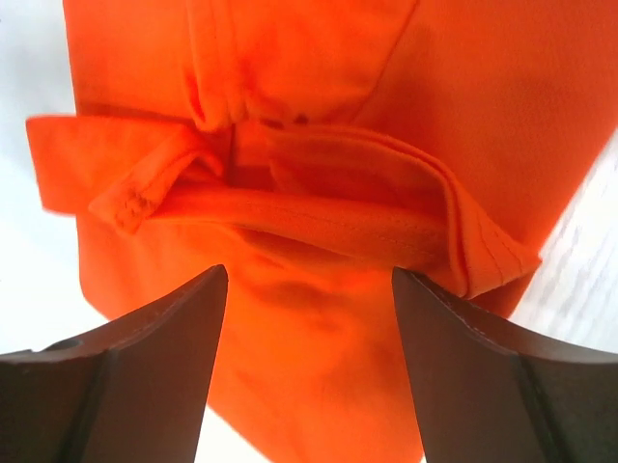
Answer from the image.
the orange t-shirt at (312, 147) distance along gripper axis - 34 mm
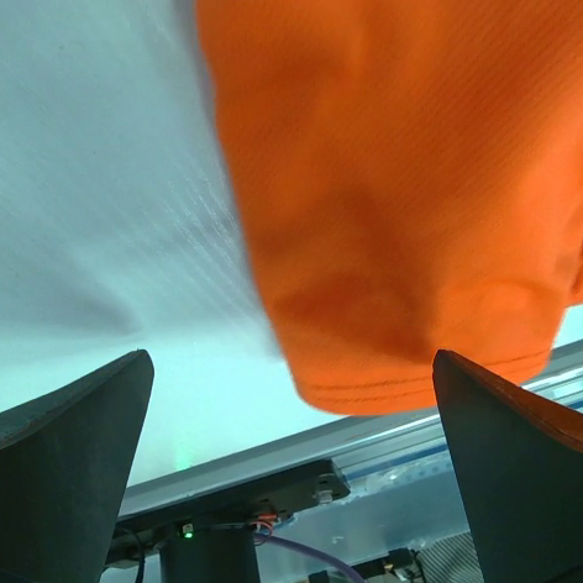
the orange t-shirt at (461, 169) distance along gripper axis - 18 mm
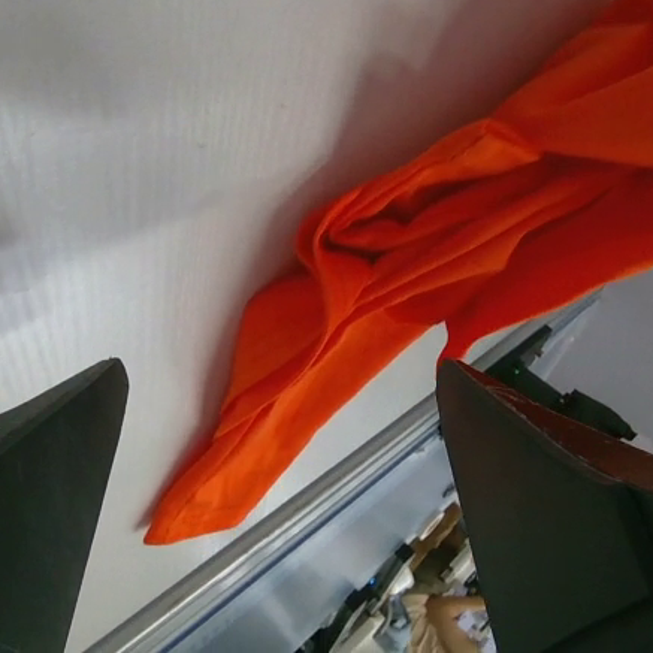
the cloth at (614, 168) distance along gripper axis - 88 mm
